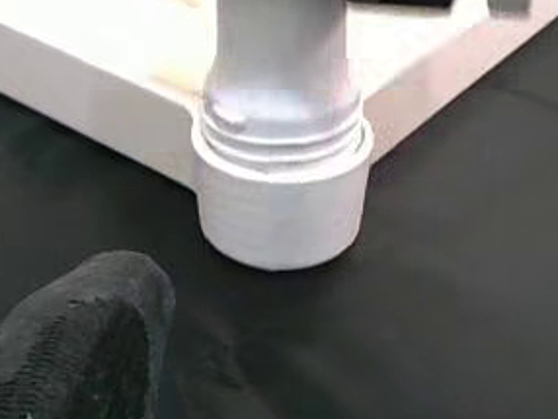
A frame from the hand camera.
Q: the depth at point (143, 184)? I need it in centimetres.
A: about 29.2 centimeters
Q: Determine whether point (194, 254) is located at a distance greater than 50 centimeters from the camera. True or false?
A: false
Q: Estimate the distance between the camera and point (279, 174). I need it in centimetres.
A: about 23.3 centimeters
Q: Pick the farther one: point (449, 127) or point (272, 156).
A: point (449, 127)
Q: distance from camera to point (494, 262)? I need it in centimetres.
A: about 27.5 centimeters
Q: Estimate the camera's range to point (256, 256). I need it in centimetres.
A: about 25.1 centimeters
Q: how far point (256, 256) from point (194, 254)
I need it in centimetres.
A: about 2.5 centimeters
